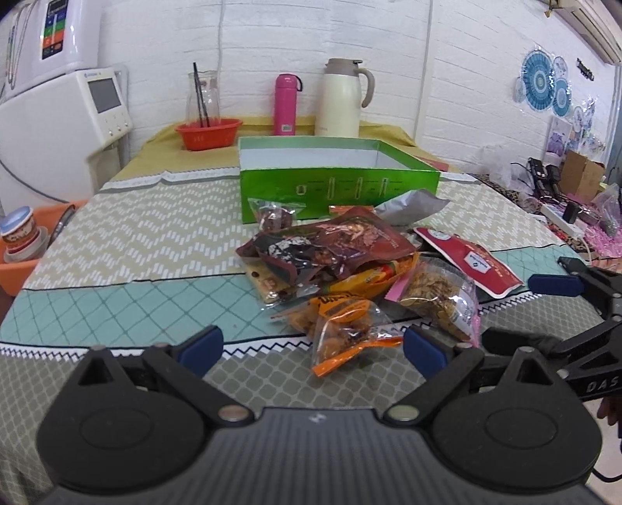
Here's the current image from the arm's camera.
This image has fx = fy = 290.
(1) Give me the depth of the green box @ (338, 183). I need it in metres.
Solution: 0.355 metres.
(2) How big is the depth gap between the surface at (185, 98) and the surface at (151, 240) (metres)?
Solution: 0.393 metres.
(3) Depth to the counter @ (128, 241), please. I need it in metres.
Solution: 0.305 metres.
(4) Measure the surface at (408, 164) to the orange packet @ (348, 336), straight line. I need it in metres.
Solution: 0.376 metres.
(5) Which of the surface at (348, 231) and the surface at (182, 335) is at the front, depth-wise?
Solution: The surface at (182, 335).
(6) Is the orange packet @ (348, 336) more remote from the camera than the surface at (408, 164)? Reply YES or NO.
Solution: NO.
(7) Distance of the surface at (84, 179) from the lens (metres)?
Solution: 0.537 metres.
